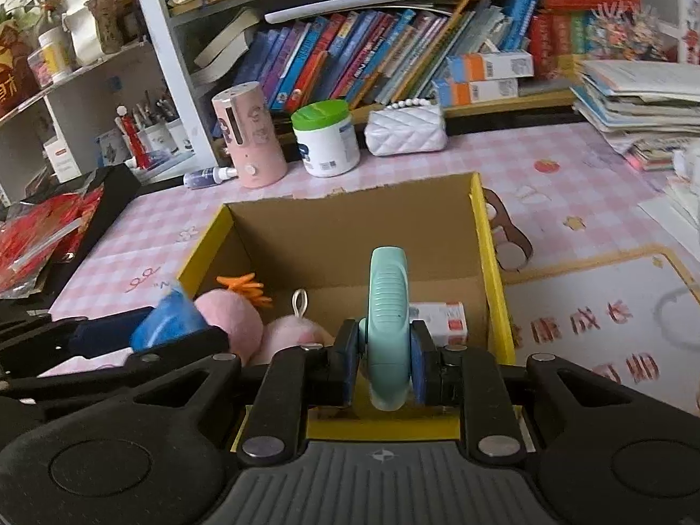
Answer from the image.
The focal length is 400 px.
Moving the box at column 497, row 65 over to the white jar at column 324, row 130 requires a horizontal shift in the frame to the left.
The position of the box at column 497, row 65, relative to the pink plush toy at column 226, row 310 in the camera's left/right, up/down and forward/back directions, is 314 mm to the right, 347 mm up and 367 mm forward.
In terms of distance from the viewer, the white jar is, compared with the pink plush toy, farther.
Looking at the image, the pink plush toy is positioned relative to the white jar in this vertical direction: down.
